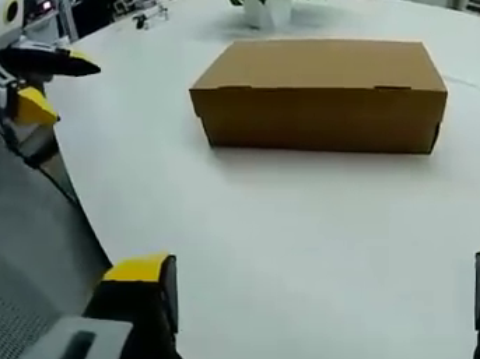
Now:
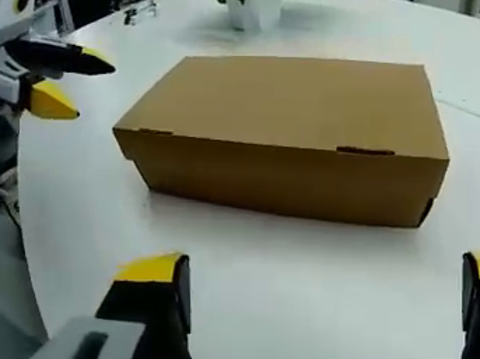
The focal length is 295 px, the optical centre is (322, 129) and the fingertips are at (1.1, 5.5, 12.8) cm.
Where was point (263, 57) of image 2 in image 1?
[302, 41]
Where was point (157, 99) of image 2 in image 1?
[221, 68]
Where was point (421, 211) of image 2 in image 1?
[431, 139]
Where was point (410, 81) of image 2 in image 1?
[415, 52]
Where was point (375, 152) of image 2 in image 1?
[398, 90]
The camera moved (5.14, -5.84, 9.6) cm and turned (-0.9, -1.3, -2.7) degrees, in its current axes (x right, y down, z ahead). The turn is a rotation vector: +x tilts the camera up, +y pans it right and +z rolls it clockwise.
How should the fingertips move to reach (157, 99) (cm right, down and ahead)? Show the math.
Same point in image 1: (221, 68)
Lens distortion: too large to triangulate
Depth by eye ~ 26.7 cm
Right of the camera ~ -16.9 cm
Down from the camera ~ -3.0 cm
Offset = (right, down, depth) - fingertips = (-16.9, -3.0, 26.7) - (1.1, 5.5, 12.8) = (-18.0, -8.5, 13.9) cm
Is that point where the fingertips would close? no
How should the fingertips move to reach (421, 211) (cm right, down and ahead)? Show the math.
Same point in image 1: (431, 139)
Lens distortion: too large to triangulate
Depth by eye ~ 23.4 cm
Right of the camera ~ 8.4 cm
Down from the camera ~ 7.0 cm
Offset = (right, down, depth) - fingertips = (8.4, 7.0, 23.4) - (1.1, 5.5, 12.8) = (7.3, 1.5, 10.6) cm
Is that point where the fingertips would close? no
